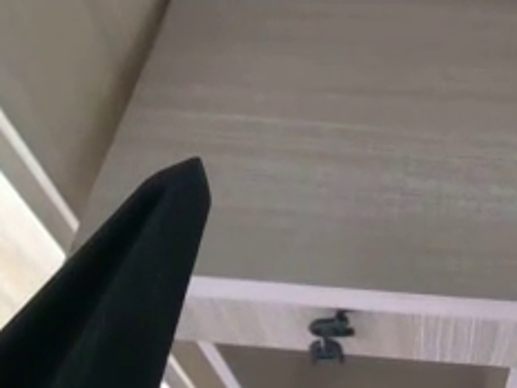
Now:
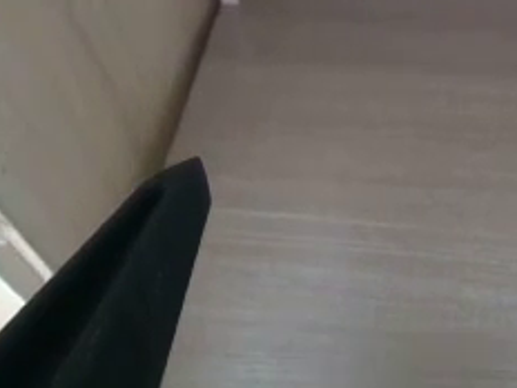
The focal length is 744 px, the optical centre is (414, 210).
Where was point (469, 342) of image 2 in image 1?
[412, 224]
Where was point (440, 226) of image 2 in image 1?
[390, 128]
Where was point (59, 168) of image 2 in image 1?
[40, 59]
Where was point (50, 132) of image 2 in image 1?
[31, 24]
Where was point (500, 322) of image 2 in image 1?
[442, 208]
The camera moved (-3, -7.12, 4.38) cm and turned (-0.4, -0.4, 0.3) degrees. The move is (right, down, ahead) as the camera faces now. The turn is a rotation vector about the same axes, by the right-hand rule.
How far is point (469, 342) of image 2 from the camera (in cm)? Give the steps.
Same point in image 1: (412, 224)
Lens distortion: small
With the camera's turn undone = (412, 224) rotated by (0.4, 0.4, -0.3) degrees = (417, 219)
Shift in y = 219 - 342 = -123 px
Pixels from centre = 219 - 210 = 9 px
Depth = (focal length · move down - pixels from centre · move ahead) / shift = (744 · (-7.12) - 9 · 4.38) / (-123) = (-5297.28 - 39.42) / (-123) = -5336.7 / (-123) = 43.4 cm
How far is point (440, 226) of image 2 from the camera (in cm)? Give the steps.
Same point in image 1: (390, 128)
Lens distortion: small
With the camera's turn undone = (390, 128) rotated by (0.4, 0.4, -0.3) degrees = (395, 123)
Shift in y = 123 - 226 = -103 px
Pixels from centre = 123 - 210 = -87 px
Depth = (focal length · move down - pixels from centre · move ahead) / shift = (744 · (-7.12) - (-87) · 4.38) / (-103) = (-5297.28 - (-381.06)) / (-103) = -4916.22 / (-103) = 47.7 cm
